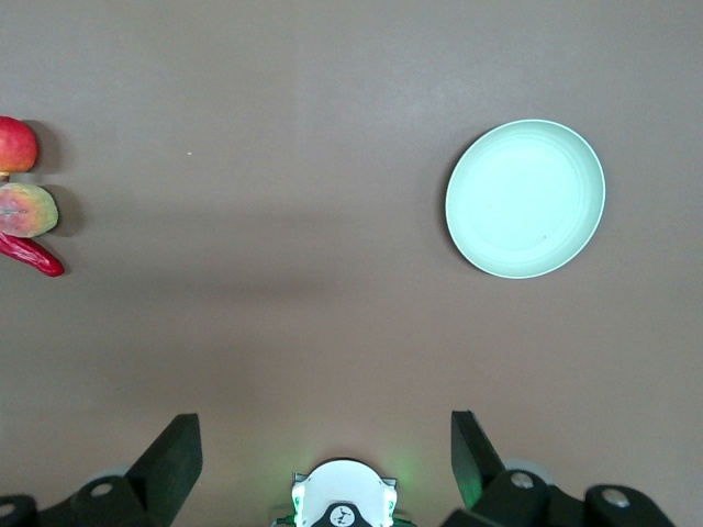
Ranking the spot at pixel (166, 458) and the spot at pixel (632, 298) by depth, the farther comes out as the spot at pixel (632, 298).
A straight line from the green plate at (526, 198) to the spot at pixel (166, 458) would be 59.9 cm long.
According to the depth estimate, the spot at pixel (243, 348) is 69.6 cm from the camera.
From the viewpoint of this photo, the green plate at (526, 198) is 61.4 cm away.
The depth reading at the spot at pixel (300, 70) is 58.0 cm.
